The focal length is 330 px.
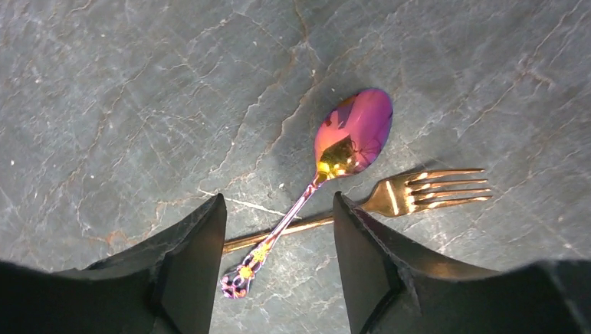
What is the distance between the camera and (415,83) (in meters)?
0.181

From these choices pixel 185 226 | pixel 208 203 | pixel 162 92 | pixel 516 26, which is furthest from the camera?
pixel 162 92

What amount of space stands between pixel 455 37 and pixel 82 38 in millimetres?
217

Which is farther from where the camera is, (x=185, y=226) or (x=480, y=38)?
(x=480, y=38)

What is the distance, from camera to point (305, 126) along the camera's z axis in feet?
0.635

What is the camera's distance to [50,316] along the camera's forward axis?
0.134 feet

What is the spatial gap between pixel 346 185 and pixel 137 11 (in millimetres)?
161

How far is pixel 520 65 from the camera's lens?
173mm

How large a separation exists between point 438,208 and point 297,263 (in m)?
0.093

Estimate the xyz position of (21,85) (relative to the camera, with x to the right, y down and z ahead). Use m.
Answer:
(-0.182, -0.054, 0.211)

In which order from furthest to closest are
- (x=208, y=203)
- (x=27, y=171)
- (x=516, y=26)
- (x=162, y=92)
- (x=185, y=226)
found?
(x=27, y=171) > (x=162, y=92) > (x=516, y=26) > (x=208, y=203) > (x=185, y=226)

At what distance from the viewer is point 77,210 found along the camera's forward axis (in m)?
0.227

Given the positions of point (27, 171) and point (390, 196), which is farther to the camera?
point (27, 171)

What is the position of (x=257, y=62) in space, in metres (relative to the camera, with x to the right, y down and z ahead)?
(-0.022, -0.060, 0.189)

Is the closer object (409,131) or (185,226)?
(185,226)

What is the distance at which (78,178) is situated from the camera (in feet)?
0.725

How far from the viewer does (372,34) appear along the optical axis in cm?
17.8

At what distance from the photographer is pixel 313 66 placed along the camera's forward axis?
18.5cm

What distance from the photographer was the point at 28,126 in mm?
217

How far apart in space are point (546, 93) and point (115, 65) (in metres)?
0.244

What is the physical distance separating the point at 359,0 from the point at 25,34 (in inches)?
8.18

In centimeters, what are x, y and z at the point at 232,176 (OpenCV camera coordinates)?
(-3.9, 0.6, 20.6)

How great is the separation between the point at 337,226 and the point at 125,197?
15.4cm
